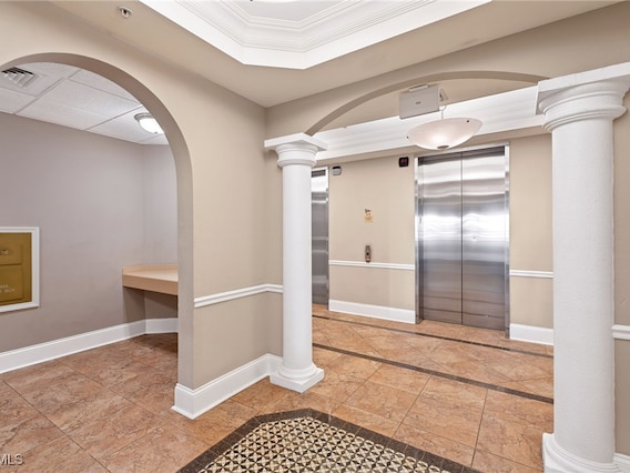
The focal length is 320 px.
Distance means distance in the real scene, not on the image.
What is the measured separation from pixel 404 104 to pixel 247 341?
2.81m

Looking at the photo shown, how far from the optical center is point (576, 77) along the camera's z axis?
6.29ft

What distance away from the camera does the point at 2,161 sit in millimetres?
3377

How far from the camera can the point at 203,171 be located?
2.68m

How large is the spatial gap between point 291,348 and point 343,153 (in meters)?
3.30

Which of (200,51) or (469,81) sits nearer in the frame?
(200,51)

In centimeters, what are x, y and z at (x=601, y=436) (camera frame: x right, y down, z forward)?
(163, 114, 190)

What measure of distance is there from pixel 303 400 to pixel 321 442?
0.59 metres

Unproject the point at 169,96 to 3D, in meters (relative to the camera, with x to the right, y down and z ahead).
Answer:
(-1.13, -1.09, 2.43)

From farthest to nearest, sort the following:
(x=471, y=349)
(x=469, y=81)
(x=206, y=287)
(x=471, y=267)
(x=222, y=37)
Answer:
1. (x=471, y=267)
2. (x=471, y=349)
3. (x=469, y=81)
4. (x=206, y=287)
5. (x=222, y=37)

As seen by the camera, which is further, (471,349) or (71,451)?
(471,349)

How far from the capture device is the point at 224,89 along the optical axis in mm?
2912

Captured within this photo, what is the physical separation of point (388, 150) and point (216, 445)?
166 inches

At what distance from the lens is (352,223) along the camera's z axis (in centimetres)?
574

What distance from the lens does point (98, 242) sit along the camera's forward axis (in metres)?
4.20

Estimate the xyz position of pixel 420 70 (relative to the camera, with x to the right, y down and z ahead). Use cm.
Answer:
(82, -129, 252)

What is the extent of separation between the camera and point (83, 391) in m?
2.94

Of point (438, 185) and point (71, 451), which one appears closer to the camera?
point (71, 451)

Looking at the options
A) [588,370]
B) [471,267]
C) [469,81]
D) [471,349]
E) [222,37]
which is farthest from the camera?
[471,267]

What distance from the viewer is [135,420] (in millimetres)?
2487

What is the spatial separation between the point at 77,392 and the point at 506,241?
5.33 metres

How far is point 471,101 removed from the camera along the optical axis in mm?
4192

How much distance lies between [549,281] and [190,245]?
14.6ft
